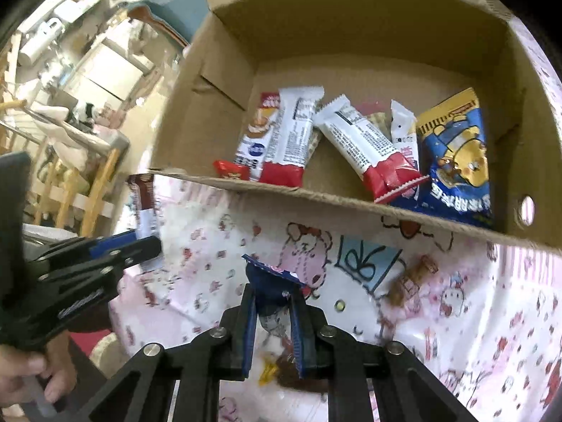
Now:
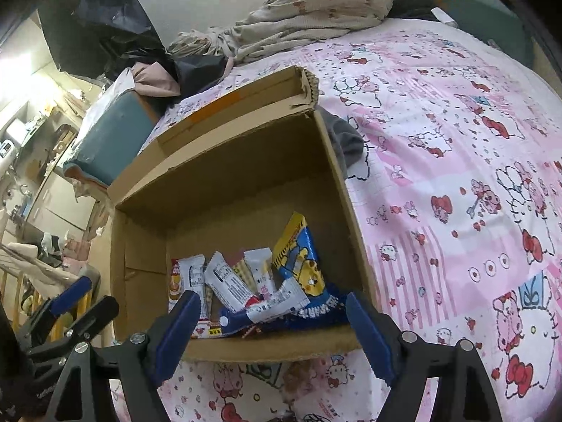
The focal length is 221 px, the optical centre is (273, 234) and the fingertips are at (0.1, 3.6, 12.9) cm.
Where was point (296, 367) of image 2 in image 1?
[421, 271]
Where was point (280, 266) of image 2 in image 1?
[432, 134]
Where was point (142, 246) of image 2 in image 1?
[229, 64]
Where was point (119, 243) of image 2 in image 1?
[201, 49]
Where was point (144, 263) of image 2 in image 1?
[224, 83]
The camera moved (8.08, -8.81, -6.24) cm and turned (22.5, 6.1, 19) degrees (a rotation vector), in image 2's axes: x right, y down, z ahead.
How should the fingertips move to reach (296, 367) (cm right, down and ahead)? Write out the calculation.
In image 1: (421, 271)
Lens distortion: too large to triangulate
Depth by eye ≈ 20.3 cm
Right of the camera ≈ 2.5 cm
Down from the camera ≈ 14.2 cm
Offset = (right, down, depth) - fingertips = (2.5, 14.2, 20.3) - (0.1, 3.6, 12.9) = (2.4, 10.6, 7.4) cm
Between the fingers? no
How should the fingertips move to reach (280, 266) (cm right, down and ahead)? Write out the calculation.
In image 1: (432, 134)
Lens distortion: too large to triangulate
Depth by eye ≈ 22.1 cm
Right of the camera = (x - centre x) × depth / focal length = (280 - 273) × 22.1 / 221 = 0.7 cm
Down from the camera = (y - centre y) × depth / focal length = (266 - 234) × 22.1 / 221 = 3.2 cm
Offset = (right, down, depth) - fingertips = (0.7, 3.2, 22.1) - (0.1, 3.6, 12.9) = (0.6, -0.4, 9.2) cm
Between the fingers? no
